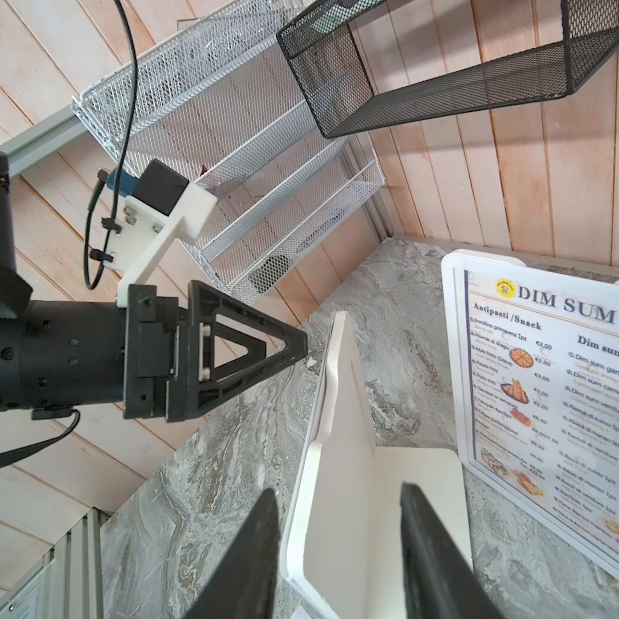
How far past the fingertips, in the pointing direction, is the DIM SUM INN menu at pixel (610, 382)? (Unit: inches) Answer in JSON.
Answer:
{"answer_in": 4}
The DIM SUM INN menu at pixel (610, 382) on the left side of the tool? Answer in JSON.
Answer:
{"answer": false}
